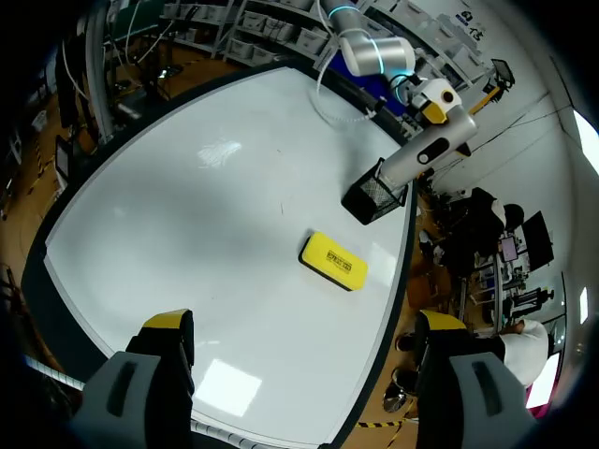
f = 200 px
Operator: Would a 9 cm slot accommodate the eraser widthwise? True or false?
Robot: True
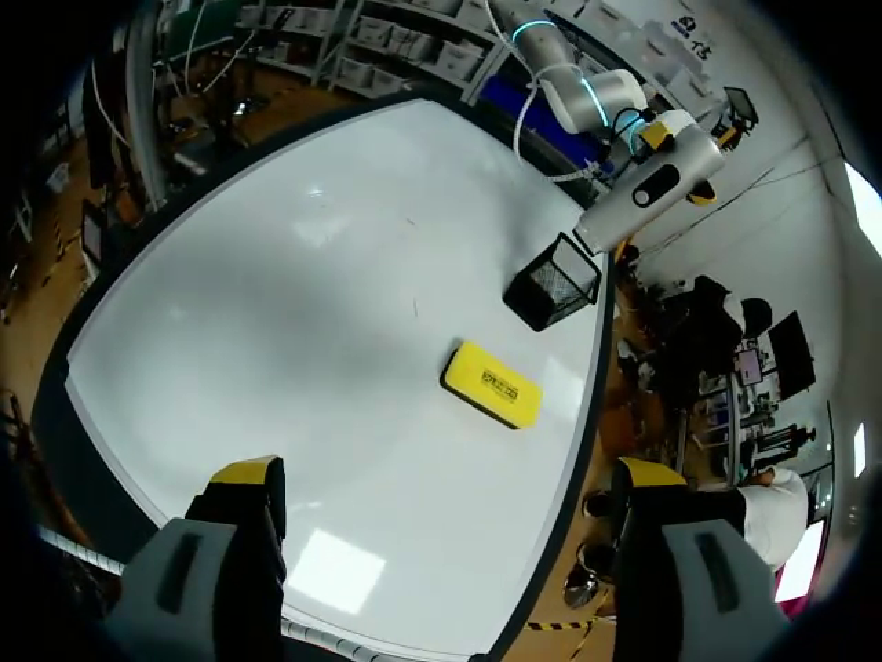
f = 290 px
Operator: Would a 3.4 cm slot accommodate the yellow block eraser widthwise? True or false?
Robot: False
